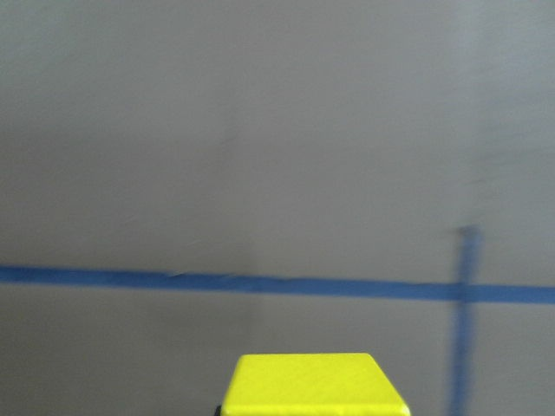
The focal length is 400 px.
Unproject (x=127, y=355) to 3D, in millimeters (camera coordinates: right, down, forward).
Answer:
(-81, 78, 217)

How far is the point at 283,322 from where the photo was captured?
0.717ft

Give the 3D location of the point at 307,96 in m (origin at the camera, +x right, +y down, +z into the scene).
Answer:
(0.017, -0.064, 0.228)

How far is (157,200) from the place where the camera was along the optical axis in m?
0.224

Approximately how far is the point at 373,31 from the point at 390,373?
0.191 metres

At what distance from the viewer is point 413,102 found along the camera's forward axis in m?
0.228

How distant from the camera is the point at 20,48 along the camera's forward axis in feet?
0.751

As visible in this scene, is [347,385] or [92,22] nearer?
[347,385]

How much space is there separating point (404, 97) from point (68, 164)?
193mm

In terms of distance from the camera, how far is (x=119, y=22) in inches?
9.06

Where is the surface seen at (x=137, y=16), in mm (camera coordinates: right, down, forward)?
(-80, -111, 230)

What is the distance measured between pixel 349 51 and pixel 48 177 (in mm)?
183

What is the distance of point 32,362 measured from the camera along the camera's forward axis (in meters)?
0.216

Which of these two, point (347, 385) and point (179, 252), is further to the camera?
point (179, 252)

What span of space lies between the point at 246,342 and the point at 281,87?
14.3 centimetres

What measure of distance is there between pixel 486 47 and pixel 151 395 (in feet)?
0.884

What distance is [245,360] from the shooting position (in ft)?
0.441

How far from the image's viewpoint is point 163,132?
0.227 meters

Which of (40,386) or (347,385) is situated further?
(40,386)

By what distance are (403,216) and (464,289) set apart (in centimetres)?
5.1

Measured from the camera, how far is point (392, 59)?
0.753 ft
